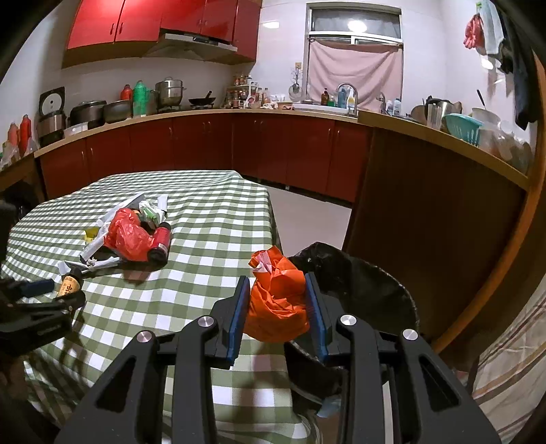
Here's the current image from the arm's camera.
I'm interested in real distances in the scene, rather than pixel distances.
Q: distance between the spot at column 144, row 200 and the spot at column 264, row 280?
A: Close to 28 cm.
Q: What's the depth of the spot at column 423, row 329 in this frame?
A: About 62 cm.
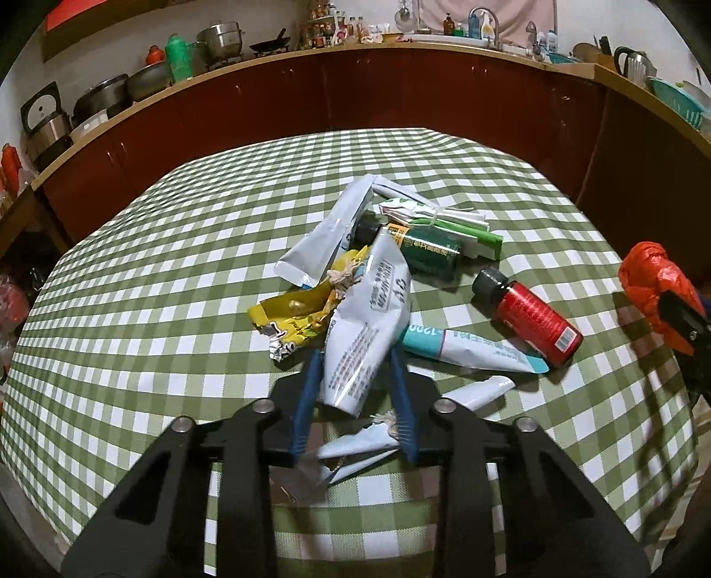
Q: distance between the spot at column 226, row 170 and the spot at column 140, row 300?
A: Close to 27 cm.
Q: What's the depth of the spot at column 140, row 300 in this frame?
A: About 18 cm.
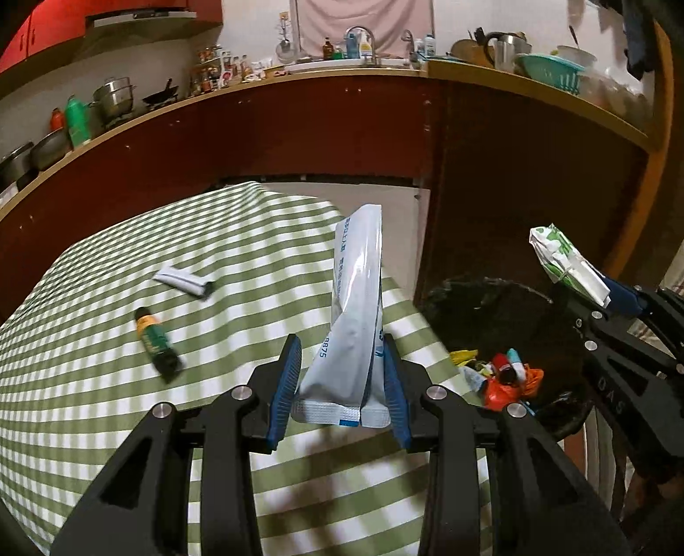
Q: distance between the spot at column 428, row 408 and the spot at column 369, row 145?
A: Close to 167 cm.
Q: What's the depth of the spot at column 369, row 145 in this frame?
A: About 150 cm.
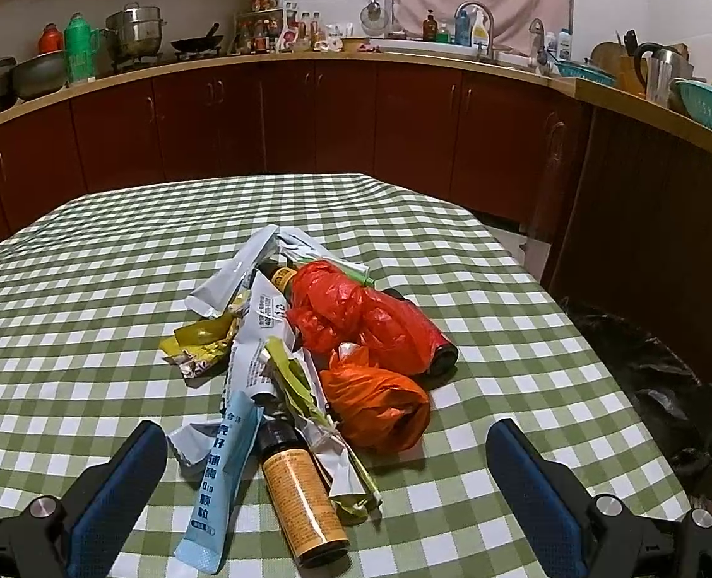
Q: distance between the spot at column 342, row 84 and the spot at column 243, row 162?
A: Close to 64 cm.
Q: What's the depth of the spot at column 342, row 84 in this frame?
A: About 167 cm.
